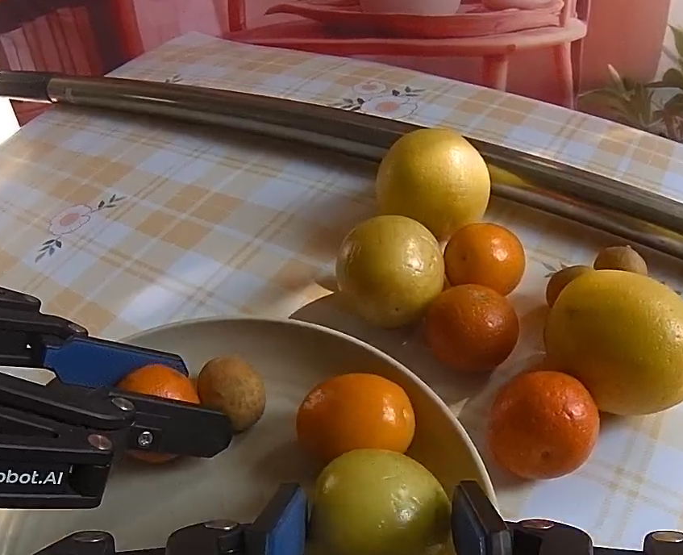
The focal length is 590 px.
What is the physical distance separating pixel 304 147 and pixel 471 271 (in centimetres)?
18.1

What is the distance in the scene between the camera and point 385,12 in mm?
649

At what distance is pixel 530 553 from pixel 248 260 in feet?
0.789

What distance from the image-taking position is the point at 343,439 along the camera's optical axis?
0.620 feet

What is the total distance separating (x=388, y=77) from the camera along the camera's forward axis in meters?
0.473

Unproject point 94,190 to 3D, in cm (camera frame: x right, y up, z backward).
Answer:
(-16.9, 6.3, -38.7)

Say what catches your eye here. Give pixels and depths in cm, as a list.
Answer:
- yellow-green lemon [381, 524]: 12.7 cm

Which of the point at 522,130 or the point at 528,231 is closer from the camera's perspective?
the point at 528,231

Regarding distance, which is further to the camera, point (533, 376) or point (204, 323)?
point (204, 323)

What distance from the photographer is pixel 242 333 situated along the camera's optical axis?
240 mm

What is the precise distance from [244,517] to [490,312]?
0.121 metres

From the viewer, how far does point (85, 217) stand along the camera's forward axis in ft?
1.195

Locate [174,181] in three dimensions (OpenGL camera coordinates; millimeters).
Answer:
(-109, 64, -380)

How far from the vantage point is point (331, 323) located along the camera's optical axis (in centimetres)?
27.2

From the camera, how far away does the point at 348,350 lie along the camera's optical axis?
8.82 inches

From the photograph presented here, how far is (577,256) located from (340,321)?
4.95 inches

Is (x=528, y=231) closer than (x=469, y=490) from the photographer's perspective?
No

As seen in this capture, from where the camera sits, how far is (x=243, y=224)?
335mm
